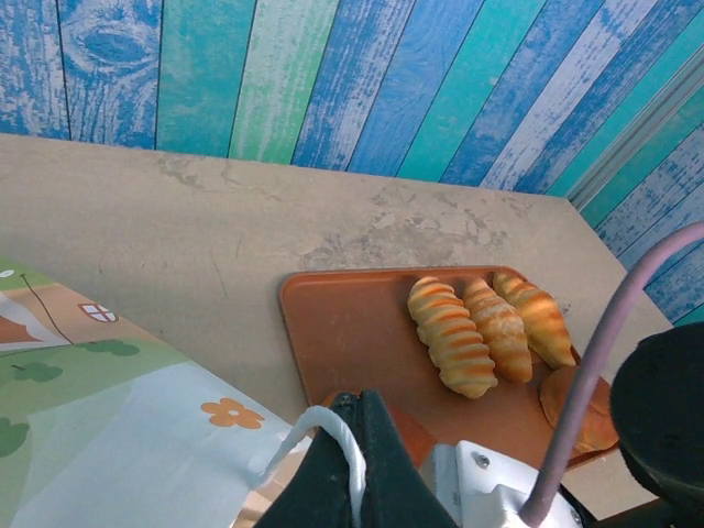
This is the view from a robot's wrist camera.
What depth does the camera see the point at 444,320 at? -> 47.2 cm.
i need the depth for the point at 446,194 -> 73.3 cm.
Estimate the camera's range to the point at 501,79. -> 65.8 cm.
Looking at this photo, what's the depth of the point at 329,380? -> 41.6 cm.
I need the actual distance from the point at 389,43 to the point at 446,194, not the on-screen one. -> 26.6 cm.
